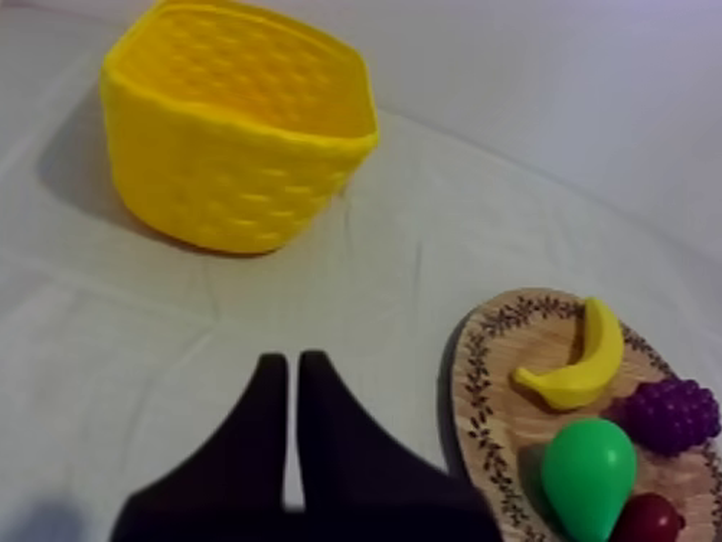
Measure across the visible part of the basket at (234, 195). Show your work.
Actual size ~ 18.6 cm
Opposite edges: (105, 127), (378, 127)
Size in pixels = 378 - 105 = 273 px
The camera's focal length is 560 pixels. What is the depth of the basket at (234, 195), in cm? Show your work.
Depth = focal length * actual size / size in pixels = 560 * 18.6 / 273 = 38.2 cm
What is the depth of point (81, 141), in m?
0.459
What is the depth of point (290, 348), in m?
0.368
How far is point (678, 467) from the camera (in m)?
0.380
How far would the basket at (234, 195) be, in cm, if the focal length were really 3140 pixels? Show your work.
Depth = focal length * actual size / size in pixels = 3140 * 18.6 / 273 = 213.9 cm
